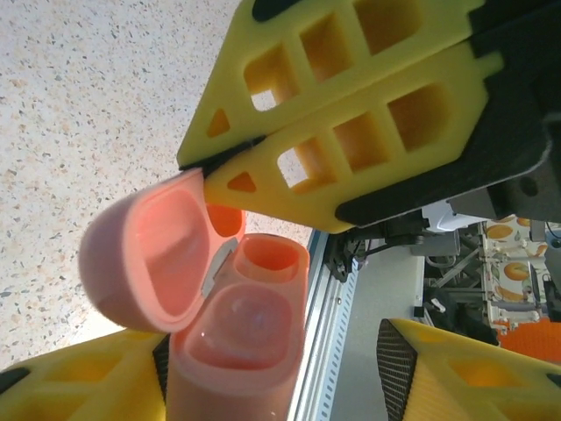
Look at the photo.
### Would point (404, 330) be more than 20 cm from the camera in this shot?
no

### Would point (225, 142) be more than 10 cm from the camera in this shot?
no

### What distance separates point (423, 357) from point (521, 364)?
1.8 cm

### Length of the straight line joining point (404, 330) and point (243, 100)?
6.6 cm

